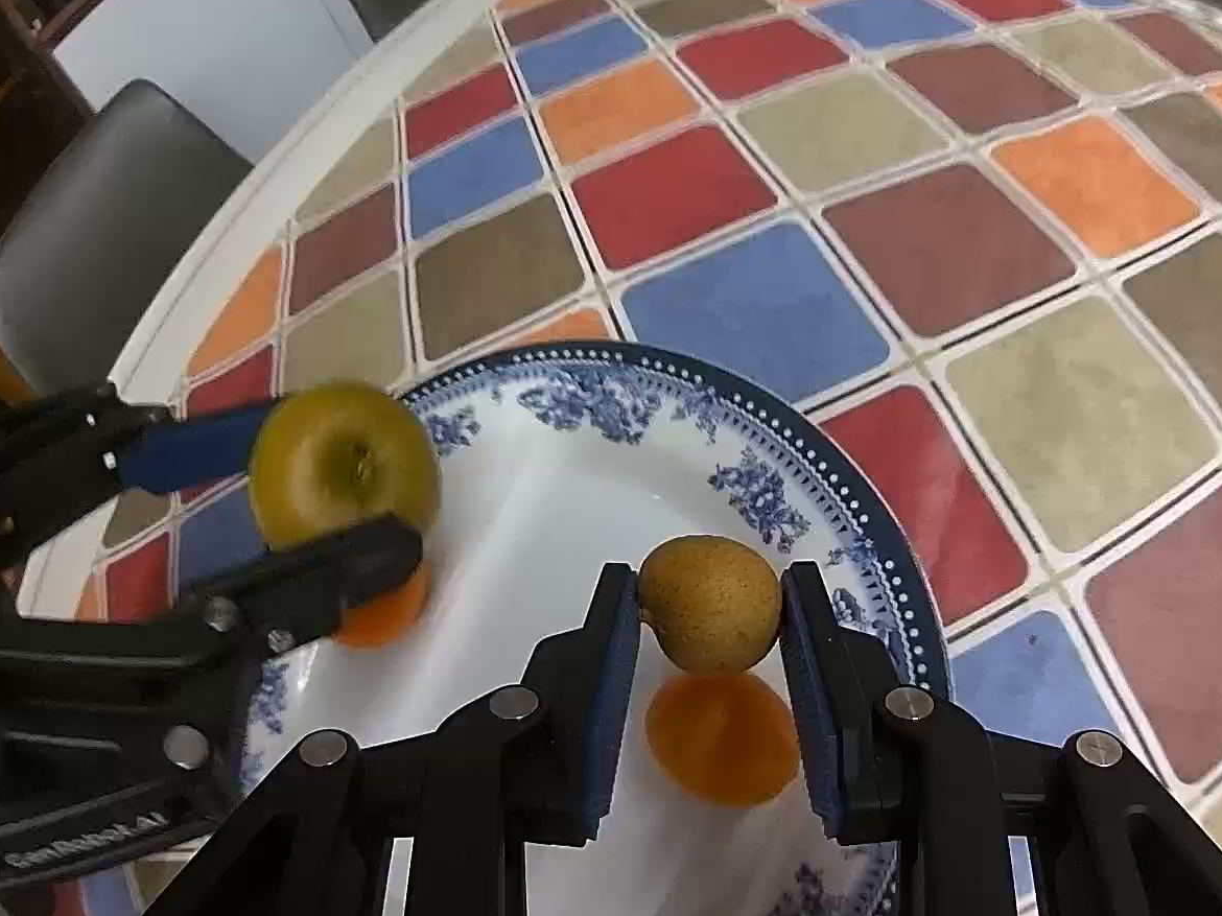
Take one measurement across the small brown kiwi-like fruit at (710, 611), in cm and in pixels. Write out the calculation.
True size ≈ 2.5 cm
Edge pixels: (710, 535), (710, 676)
Size in pixels = 676 - 535 = 141 px
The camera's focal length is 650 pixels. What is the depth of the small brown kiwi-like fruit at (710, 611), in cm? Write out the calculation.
Distance from the camera = focal length · true size / size in pixels = 650 · 2.5 / 141 = 11.5 cm
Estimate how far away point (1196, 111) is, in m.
0.215
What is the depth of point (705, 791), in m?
0.122
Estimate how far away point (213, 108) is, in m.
0.634
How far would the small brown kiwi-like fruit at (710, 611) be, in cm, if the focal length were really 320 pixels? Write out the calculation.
Distance from the camera = focal length · true size / size in pixels = 320 · 2.5 / 141 = 5.7 cm
